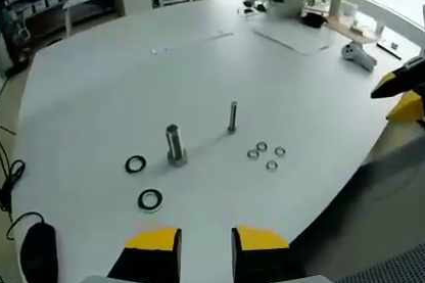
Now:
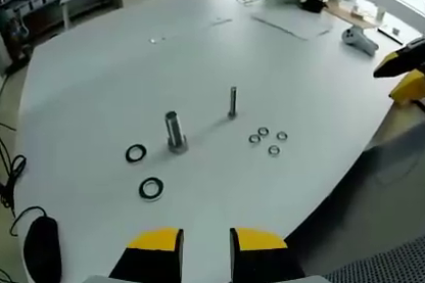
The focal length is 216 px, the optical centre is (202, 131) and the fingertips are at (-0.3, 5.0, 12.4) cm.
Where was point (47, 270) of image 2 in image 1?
[43, 275]
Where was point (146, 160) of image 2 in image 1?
[146, 172]
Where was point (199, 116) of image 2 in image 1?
[199, 130]
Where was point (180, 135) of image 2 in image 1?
[180, 148]
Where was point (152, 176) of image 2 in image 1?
[151, 187]
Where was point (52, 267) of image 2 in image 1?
[48, 272]
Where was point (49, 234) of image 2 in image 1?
[46, 240]
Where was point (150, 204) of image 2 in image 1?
[149, 215]
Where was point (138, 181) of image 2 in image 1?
[137, 192]
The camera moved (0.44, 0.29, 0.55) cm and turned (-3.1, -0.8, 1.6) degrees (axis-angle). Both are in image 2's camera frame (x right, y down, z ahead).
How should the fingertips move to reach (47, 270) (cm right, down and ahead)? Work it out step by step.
Same point in image 1: (43, 275)
Lens distortion: too large to triangulate
Estimated depth ≈ 19.4 cm
Right of the camera ≈ -21.5 cm
Down from the camera ≈ 19.2 cm
Offset = (right, down, depth) - fingertips = (-21.5, 19.2, 19.4) - (-0.3, 5.0, 12.4) = (-21.2, 14.2, 7.0) cm
If I closed now, would that point be between the fingertips? no
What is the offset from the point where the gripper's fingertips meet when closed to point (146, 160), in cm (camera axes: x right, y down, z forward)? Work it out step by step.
Same point in image 1: (146, 172)
Lens distortion: small
Corrected for the turn = (146, 172) rotated by (3.1, 0.8, -1.6) degrees = (151, 161)
Disparity in x = 151 - 146 = 5 px, too small to triangulate
Estimated depth ≈ 32.9 cm
Right of the camera ≈ -8.7 cm
Down from the camera ≈ 4.5 cm
Offset = (right, down, depth) - fingertips = (-8.7, 4.5, 32.9) - (-0.3, 5.0, 12.4) = (-8.4, -0.5, 20.5) cm
If I closed now, would that point be between the fingertips? no
